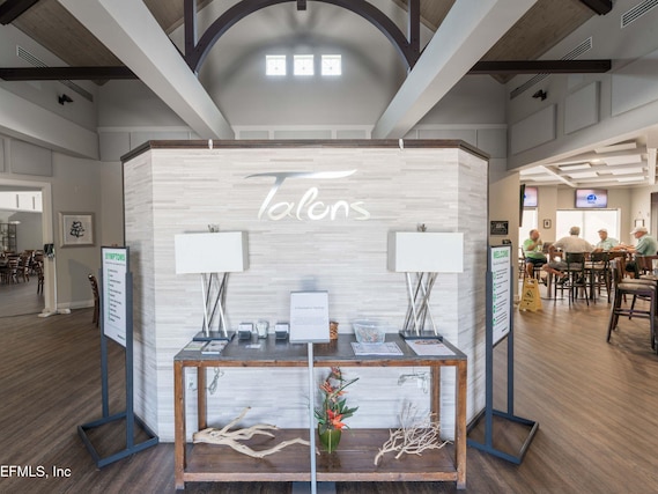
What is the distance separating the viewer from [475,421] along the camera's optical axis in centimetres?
274

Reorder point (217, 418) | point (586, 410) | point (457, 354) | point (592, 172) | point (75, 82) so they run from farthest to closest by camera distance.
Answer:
point (592, 172)
point (75, 82)
point (586, 410)
point (217, 418)
point (457, 354)

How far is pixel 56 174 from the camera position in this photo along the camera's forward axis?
6228mm

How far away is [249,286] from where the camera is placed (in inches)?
94.7

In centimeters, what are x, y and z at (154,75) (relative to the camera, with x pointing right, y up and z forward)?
(-187, 183, 364)

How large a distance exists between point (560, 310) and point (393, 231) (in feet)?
19.0

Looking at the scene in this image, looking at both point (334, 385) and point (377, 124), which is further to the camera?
point (377, 124)

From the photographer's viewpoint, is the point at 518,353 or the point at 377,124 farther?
the point at 377,124

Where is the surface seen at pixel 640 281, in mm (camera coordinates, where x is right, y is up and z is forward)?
(4247, -473, 4984)

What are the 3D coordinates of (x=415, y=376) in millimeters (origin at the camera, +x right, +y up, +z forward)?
(590, -888, 2427)

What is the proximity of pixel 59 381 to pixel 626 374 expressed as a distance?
572 centimetres

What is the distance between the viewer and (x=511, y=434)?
2.63 meters

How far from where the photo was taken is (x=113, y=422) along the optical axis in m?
2.68

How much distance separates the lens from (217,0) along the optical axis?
691 centimetres

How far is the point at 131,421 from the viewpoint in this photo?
226 centimetres

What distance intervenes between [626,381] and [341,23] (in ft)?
23.7

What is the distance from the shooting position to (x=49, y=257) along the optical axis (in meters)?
6.18

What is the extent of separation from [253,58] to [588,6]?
17.9 ft

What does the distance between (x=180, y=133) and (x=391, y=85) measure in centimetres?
435

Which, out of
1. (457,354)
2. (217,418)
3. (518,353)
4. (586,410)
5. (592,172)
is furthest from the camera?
(592,172)

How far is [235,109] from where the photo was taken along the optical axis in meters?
6.95

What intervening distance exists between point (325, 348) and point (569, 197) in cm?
1460
